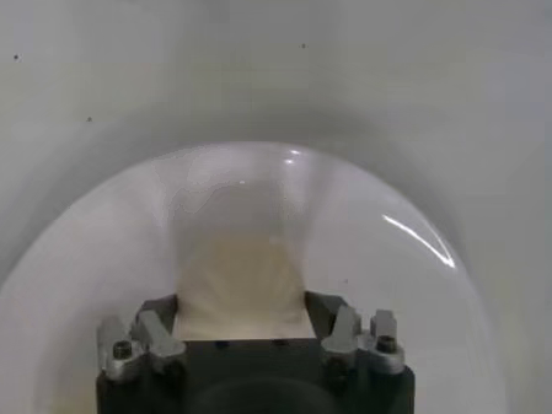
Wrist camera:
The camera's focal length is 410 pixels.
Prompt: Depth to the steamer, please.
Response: I can't spot any steamer.

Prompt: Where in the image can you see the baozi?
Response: (239, 279)

